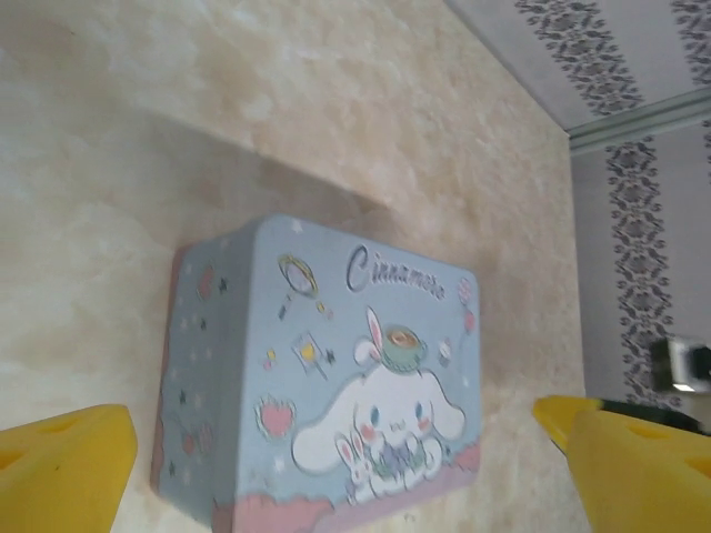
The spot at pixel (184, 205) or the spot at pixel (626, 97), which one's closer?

spot at pixel (184, 205)

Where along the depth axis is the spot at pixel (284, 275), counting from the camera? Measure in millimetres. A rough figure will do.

171

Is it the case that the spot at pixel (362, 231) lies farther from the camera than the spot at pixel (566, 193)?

no

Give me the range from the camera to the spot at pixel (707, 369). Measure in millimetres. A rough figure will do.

296

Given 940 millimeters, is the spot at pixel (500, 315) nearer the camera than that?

yes

